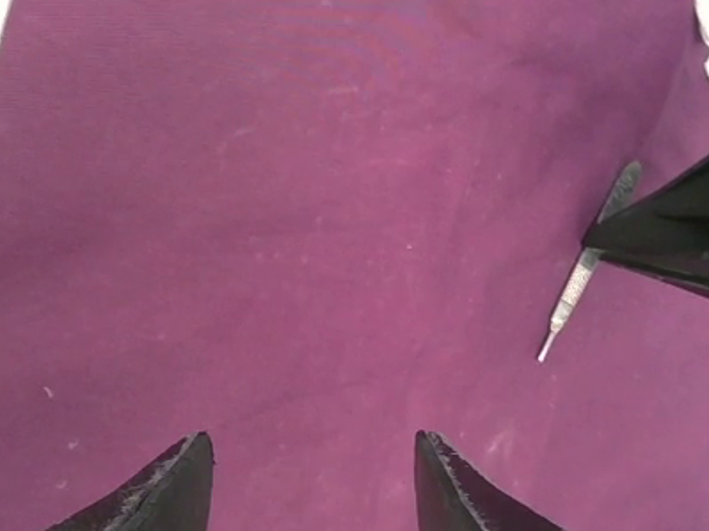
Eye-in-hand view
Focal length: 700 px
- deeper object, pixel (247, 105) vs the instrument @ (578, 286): The instrument @ (578, 286)
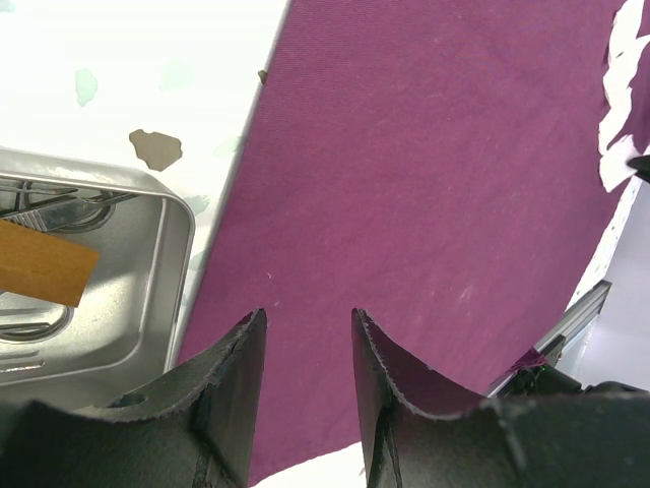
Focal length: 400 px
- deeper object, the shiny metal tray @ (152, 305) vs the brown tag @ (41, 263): The shiny metal tray
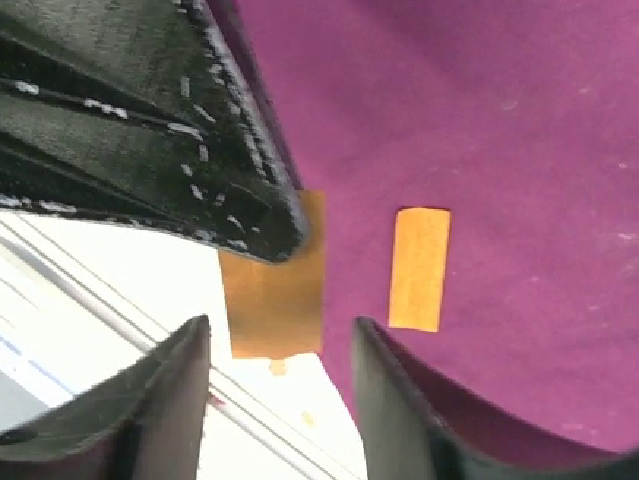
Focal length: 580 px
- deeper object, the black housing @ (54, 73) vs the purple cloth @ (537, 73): The purple cloth
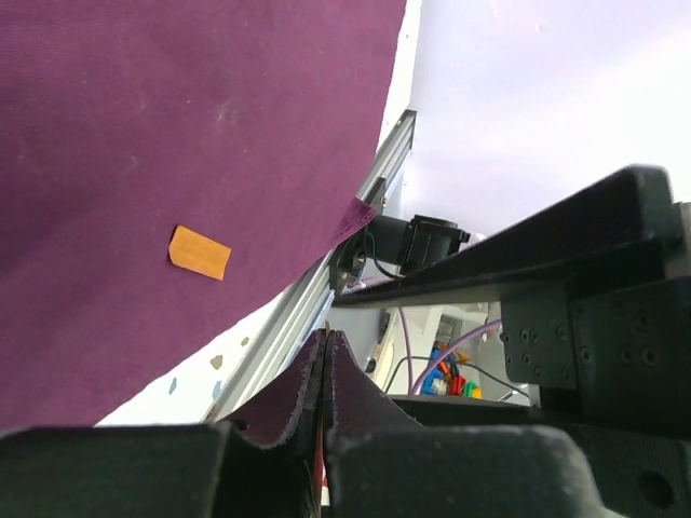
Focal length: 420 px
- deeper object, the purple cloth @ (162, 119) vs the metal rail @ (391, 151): The metal rail
